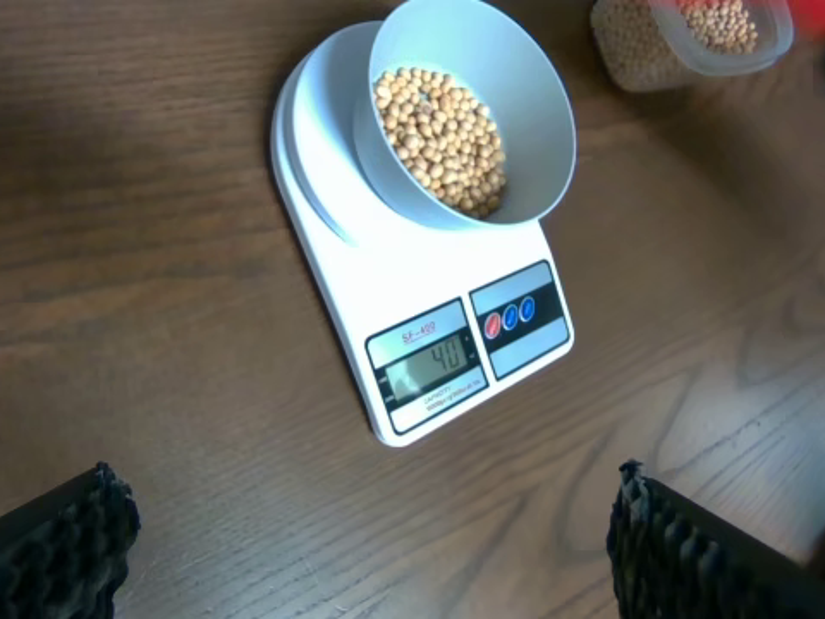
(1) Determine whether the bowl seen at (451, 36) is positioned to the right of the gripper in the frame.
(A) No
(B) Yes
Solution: (B) Yes
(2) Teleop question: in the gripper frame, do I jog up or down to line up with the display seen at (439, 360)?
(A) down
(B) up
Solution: (A) down
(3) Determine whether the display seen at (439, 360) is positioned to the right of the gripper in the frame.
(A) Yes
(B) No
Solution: (A) Yes
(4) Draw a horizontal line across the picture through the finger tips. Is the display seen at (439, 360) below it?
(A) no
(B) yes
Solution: (A) no
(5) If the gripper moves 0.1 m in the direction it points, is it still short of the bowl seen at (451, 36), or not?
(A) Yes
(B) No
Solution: (A) Yes
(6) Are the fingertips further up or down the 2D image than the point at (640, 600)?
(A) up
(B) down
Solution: (A) up
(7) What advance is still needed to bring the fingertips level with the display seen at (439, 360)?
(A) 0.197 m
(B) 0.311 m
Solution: (A) 0.197 m
